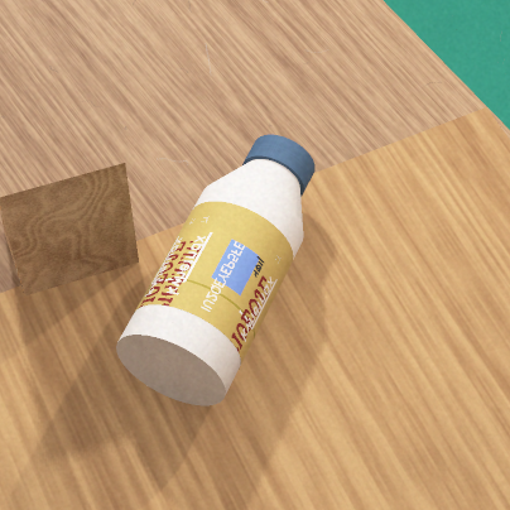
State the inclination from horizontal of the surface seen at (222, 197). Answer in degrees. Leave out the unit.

22

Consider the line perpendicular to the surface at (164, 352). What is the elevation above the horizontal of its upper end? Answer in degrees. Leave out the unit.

0

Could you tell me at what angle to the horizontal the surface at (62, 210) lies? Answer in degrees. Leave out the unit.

90

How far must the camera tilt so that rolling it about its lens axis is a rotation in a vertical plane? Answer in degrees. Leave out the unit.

56

